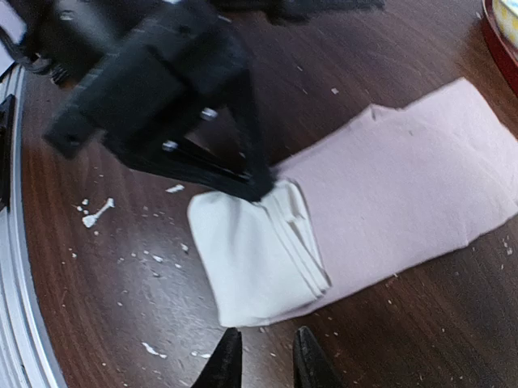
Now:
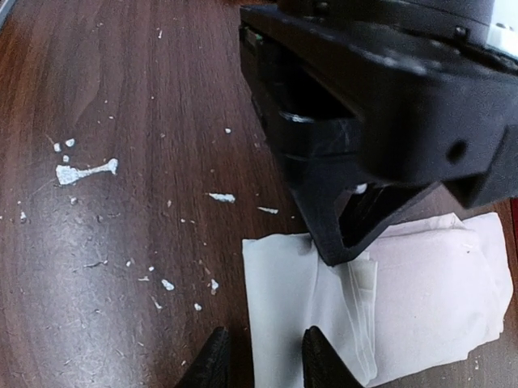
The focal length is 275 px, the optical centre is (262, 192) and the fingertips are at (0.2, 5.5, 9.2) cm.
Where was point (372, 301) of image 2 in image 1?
[303, 218]
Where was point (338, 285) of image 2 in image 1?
[264, 215]
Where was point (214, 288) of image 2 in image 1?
[185, 250]
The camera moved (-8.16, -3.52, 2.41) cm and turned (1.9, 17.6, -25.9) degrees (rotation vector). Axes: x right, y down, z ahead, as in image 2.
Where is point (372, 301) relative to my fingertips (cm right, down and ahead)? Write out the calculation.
In image 1: (303, 218)
Lens distortion: too large to triangulate
Depth by eye ~ 12.1 cm
Right of the camera ~ 5.4 cm
Down from the camera ~ 5.4 cm
Offset = (right, down, depth) - fingertips = (5.4, 5.4, 12.1) - (0.2, 5.5, 9.2) = (5.2, -0.1, 2.9) cm
Is that point where the fingertips would close? no
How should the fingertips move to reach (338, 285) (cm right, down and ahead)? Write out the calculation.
In image 1: (264, 215)
Lens distortion: small
Without the rotation = (264, 215) rotated by (-1.9, -17.6, 25.9) degrees = (167, 204)
Disparity in x = 167 - 338 = -171 px
Pixels from centre = 167 - 262 = -95 px
Depth = (focal length * move right - pixels from centre * move ahead) / disparity = (275 * (-8.16) - (-95) * 2.41) / (-171) = (-2244 - (-228.95)) / (-171) = -2015.05 / (-171) = 11.8 cm
Right of the camera ~ 3.5 cm
Down from the camera ~ 4.3 cm
Offset = (right, down, depth) - fingertips = (3.5, 4.3, 11.8) - (0.2, 5.5, 9.2) = (3.3, -1.2, 2.6) cm
Is that point where the fingertips would close? no
